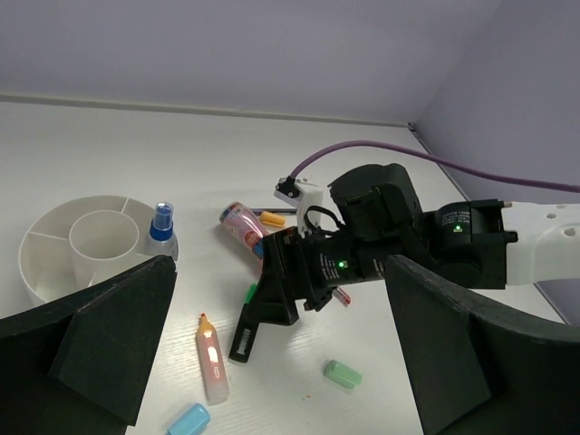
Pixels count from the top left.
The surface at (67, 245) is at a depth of 0.359 metres.
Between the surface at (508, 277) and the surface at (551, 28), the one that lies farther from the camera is the surface at (551, 28).
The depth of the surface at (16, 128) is 0.533 metres.
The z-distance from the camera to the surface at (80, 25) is 0.556 metres.
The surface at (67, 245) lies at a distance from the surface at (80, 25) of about 0.403 metres.
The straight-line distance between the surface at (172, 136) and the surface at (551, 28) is 0.794 metres.
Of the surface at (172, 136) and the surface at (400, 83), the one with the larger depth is the surface at (400, 83).
